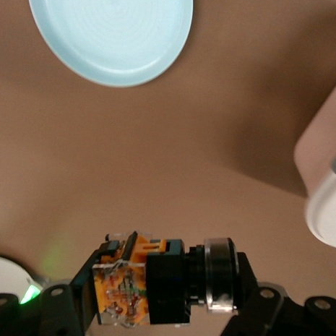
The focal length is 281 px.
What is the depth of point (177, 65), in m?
0.37
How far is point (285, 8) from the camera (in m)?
0.33
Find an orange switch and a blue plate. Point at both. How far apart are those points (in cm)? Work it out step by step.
Orange switch: pixel (171, 274), depth ≈ 12.1 cm
Blue plate: pixel (110, 32), depth ≈ 34.0 cm
Difference across the image ≈ 22.7 cm
Depth difference = 34.0 − 12.1 = 21.9 cm
Distance = √(difference across the image² + depth difference²) = √(22.7² + 21.9²) = 31.5 cm
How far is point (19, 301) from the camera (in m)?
0.11
